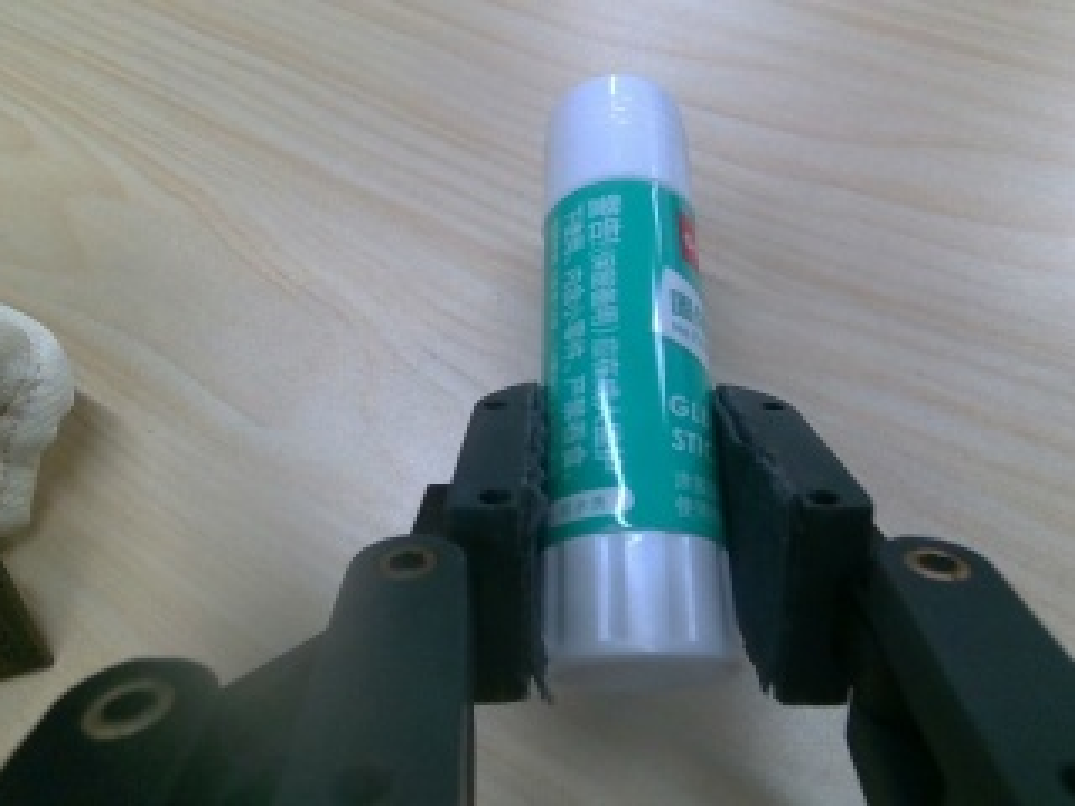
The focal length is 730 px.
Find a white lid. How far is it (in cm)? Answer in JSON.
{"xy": [616, 125], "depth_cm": 13.1}
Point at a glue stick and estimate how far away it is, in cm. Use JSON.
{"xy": [639, 633], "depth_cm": 7.9}
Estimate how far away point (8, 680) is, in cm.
12.2
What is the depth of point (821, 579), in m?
0.07
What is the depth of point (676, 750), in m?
0.11
